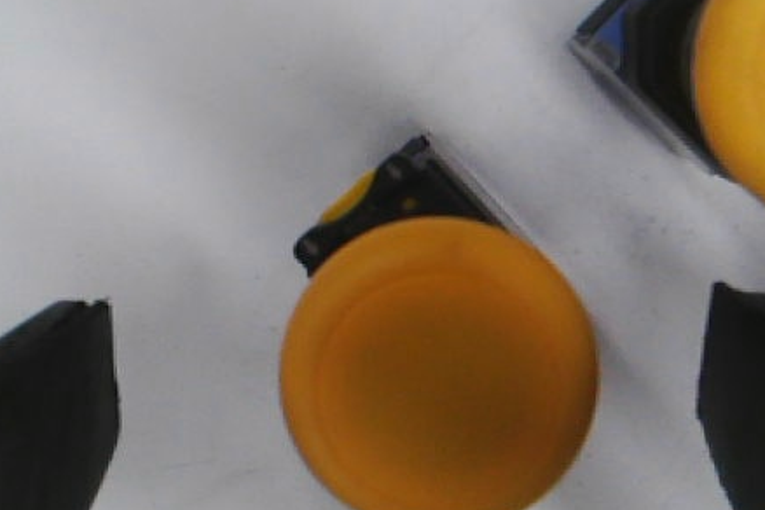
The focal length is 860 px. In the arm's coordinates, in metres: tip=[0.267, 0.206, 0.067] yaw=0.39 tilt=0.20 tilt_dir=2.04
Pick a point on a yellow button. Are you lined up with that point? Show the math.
Yellow button: at (439, 371)
Where the gripper would land: (405, 405)
Gap right in the picture ≈ 0.004 m
Gap up in the picture ≈ 0.011 m
Picture right, in the arm's axes = (cos(yaw), sin(yaw)) = (cos(0.39), sin(0.39)) = (0.925, 0.380)
Picture up, in the arm's axes = (-sin(yaw), cos(yaw)) = (-0.380, 0.925)
Move = gap right × picture right + gap up × picture up = 0.004 × (0.925, 0.380) + 0.011 × (-0.380, 0.925) = (0.000, 0.012) m
New position = tip + move = (0.267, 0.206) + (0.000, 0.012) = (0.267, 0.218) m
Length of the move = √(0.000² + 0.012²) = 0.012 m
Lined up (within 0.02 m)? 0.012 < 0.02, so yes
